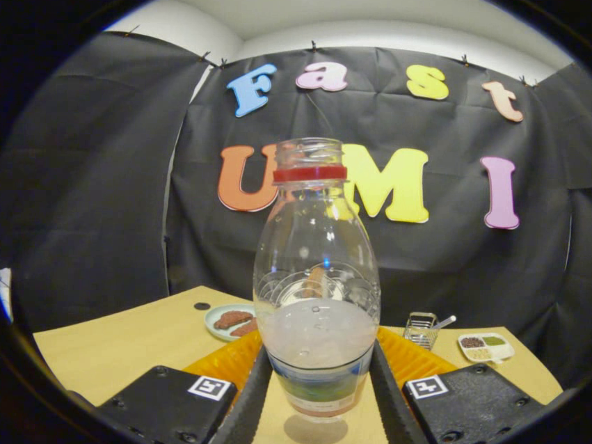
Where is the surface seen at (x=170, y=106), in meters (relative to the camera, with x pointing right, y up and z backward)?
(-0.712, 0.745, -0.965)

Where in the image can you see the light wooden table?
(111,347)

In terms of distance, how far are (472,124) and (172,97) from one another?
1.480 meters

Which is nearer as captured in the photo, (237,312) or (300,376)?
(300,376)

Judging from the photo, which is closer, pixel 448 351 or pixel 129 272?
pixel 448 351

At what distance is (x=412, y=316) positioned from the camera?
47.3 cm

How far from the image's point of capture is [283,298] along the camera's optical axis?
0.284 feet

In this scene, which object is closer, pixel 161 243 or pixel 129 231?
pixel 129 231

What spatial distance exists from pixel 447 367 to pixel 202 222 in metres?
0.972

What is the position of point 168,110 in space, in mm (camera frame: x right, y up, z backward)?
(-715, 707, -955)

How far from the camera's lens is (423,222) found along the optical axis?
2.119 ft

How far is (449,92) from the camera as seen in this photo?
67.6 cm

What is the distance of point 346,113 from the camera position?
80.9cm

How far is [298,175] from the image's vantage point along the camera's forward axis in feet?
0.293

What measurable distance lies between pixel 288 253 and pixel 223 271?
837mm

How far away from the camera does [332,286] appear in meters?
0.084

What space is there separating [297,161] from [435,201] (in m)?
0.716

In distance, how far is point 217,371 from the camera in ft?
0.261
